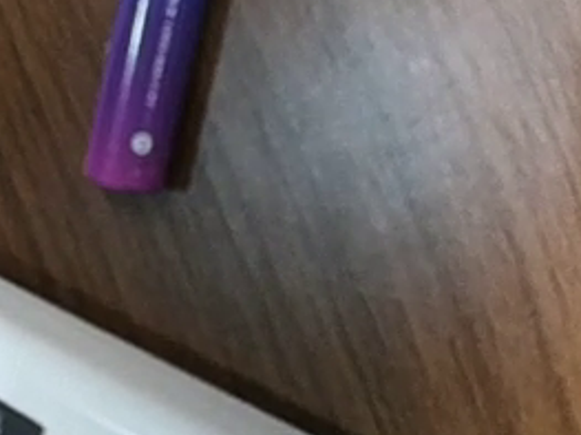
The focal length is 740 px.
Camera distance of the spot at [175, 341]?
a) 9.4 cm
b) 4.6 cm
a)
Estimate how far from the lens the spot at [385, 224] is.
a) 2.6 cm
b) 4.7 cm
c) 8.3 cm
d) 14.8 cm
c)
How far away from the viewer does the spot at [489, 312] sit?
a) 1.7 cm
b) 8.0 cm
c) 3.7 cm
b)
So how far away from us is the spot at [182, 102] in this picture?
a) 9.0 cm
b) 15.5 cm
a)
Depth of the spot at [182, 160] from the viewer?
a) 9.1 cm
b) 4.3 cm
a)
